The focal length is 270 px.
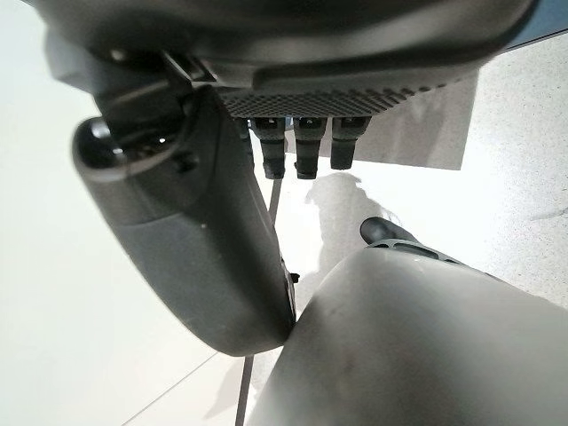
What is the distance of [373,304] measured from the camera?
0.073 meters

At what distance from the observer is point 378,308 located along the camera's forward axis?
2.80 inches

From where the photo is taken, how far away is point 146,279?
0.227 ft

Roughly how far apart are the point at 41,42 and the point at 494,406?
334 millimetres

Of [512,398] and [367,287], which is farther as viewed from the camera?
[367,287]

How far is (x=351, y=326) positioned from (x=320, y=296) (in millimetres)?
27

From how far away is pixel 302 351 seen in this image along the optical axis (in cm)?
7.5

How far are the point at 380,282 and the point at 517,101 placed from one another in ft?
2.266

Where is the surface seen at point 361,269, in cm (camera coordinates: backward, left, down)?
(-9.6, -2.8, 1.7)

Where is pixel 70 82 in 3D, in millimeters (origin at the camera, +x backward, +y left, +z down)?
(-47, 38, -25)

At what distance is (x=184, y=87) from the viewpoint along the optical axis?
0.163 feet

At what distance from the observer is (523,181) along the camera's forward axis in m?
0.544

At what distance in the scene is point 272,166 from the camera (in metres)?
0.180

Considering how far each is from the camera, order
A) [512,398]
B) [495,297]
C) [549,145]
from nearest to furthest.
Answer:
[512,398] < [495,297] < [549,145]

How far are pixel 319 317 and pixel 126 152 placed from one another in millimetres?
68

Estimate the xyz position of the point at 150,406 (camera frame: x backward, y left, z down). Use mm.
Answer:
(-375, 185, 256)

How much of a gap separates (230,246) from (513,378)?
0.059m

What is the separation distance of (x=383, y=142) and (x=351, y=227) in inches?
8.42

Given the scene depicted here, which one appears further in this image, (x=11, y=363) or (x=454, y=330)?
(x=11, y=363)

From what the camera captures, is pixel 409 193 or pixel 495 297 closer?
pixel 495 297

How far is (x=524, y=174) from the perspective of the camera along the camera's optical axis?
1.783 feet

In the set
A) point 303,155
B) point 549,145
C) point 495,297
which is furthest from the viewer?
point 549,145

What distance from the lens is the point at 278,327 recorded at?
8.7 cm
